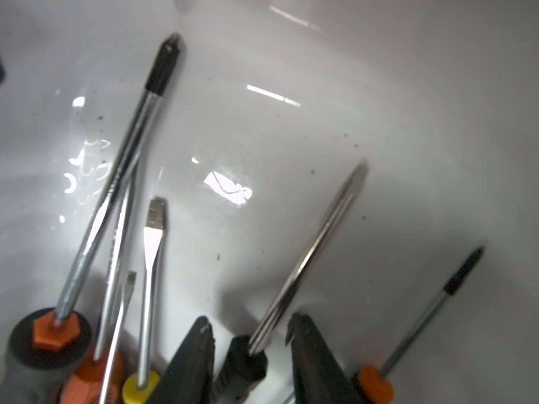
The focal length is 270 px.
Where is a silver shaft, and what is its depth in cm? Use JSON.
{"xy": [349, 191], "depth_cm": 8.6}
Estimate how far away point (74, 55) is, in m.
0.080
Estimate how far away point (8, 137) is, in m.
0.083
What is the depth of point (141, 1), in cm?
7.5
